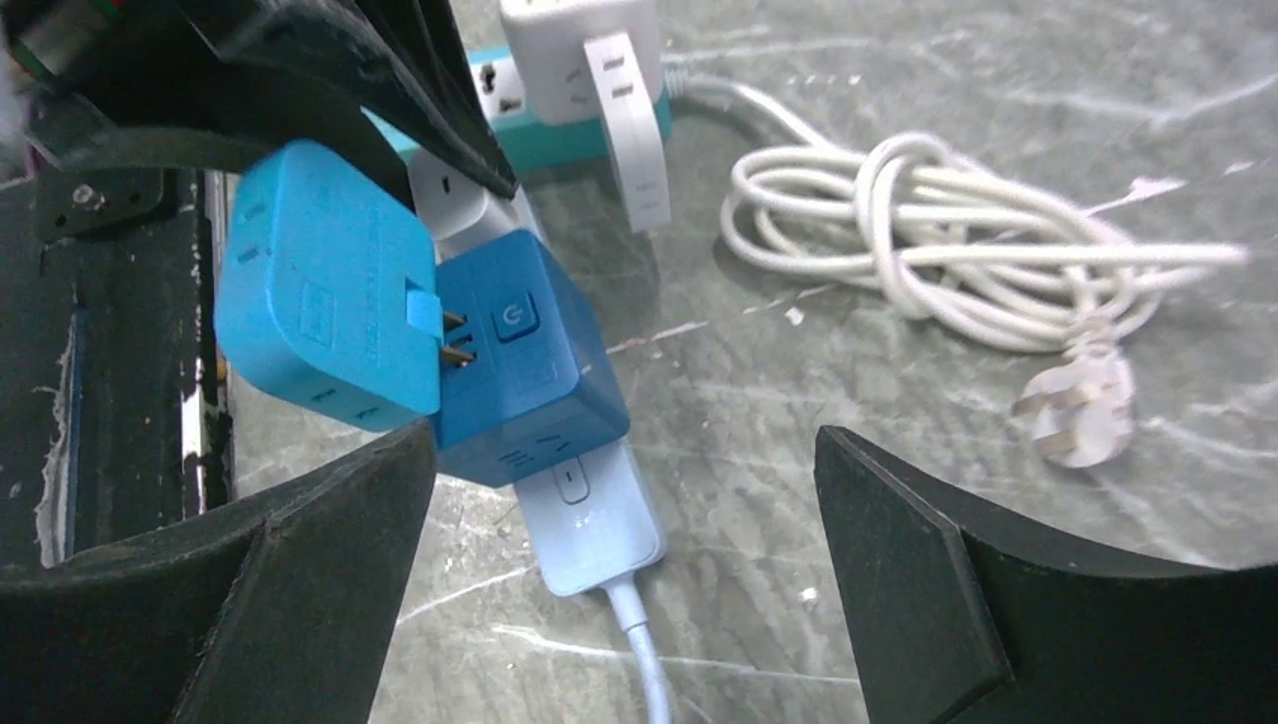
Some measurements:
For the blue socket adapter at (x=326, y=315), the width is 5.0 centimetres.
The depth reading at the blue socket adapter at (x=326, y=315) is 14.5 centimetres.
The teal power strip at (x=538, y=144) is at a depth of 30.5 centimetres.
